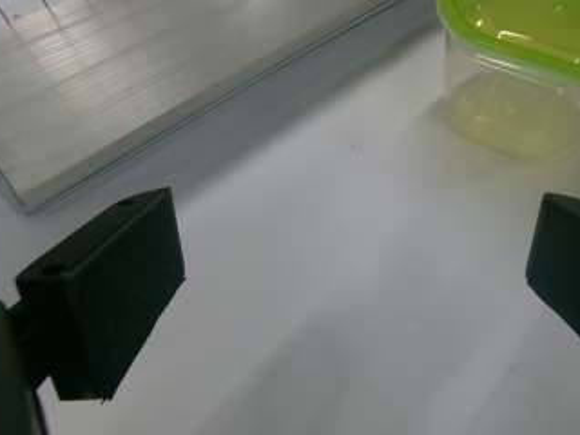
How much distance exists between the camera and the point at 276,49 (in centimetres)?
23.4

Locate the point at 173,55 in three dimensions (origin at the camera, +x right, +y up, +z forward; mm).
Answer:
(-69, 96, 240)

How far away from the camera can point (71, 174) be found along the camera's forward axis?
0.633ft

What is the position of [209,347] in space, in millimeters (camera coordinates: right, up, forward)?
(-30, -49, 151)

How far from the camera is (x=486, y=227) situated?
0.169 metres

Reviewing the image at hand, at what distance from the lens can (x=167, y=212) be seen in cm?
9.4

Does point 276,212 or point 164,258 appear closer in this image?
point 164,258

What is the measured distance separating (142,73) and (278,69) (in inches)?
3.07

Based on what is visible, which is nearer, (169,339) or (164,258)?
(164,258)

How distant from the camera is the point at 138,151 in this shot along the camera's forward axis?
21.2cm

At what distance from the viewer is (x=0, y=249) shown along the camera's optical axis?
0.187 m

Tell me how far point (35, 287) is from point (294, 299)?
0.105 meters

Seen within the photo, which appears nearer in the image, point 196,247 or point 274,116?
point 196,247

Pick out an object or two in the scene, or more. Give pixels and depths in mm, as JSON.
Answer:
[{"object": "container", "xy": [570, 71], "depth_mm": 131}]

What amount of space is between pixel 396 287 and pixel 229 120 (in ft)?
0.429

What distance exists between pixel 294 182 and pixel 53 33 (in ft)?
0.644

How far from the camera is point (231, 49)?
23.7 cm

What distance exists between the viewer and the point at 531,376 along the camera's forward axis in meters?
0.132
